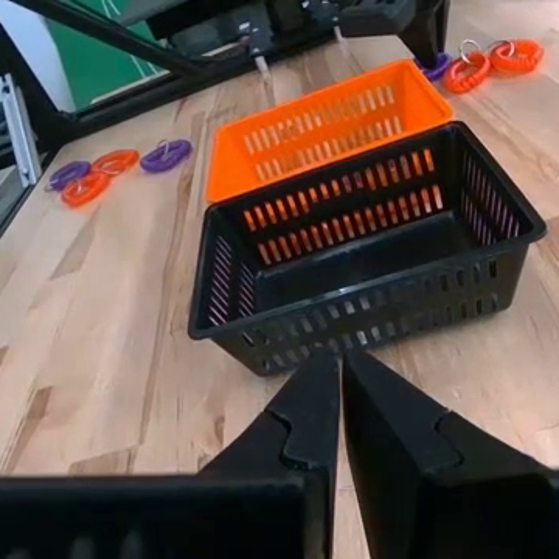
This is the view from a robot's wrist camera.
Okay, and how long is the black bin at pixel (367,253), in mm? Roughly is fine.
154 mm
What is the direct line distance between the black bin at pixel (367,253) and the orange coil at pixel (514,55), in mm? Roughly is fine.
265 mm
